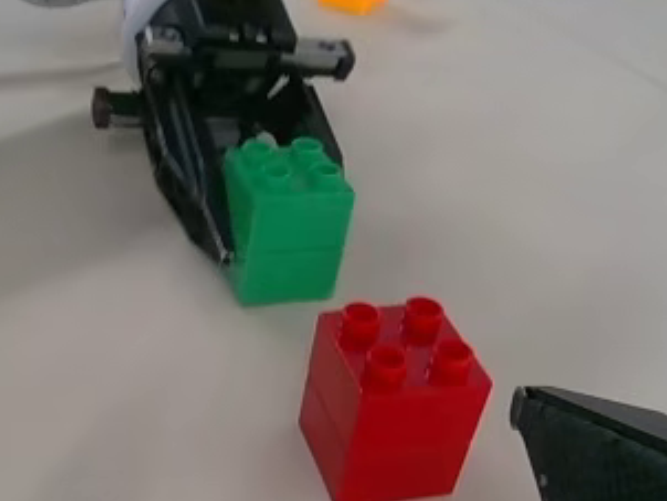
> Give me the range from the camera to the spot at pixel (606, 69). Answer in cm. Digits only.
50.1
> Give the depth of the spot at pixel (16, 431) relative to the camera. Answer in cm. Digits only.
21.6
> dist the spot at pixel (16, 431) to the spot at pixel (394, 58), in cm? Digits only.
31.5
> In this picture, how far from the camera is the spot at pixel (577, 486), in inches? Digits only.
3.7
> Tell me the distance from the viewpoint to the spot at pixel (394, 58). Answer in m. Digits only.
0.473
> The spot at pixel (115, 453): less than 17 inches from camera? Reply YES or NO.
YES
